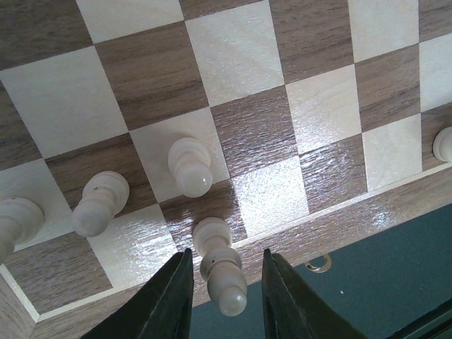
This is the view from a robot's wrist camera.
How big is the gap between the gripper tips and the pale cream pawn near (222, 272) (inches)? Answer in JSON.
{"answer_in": 0.4}
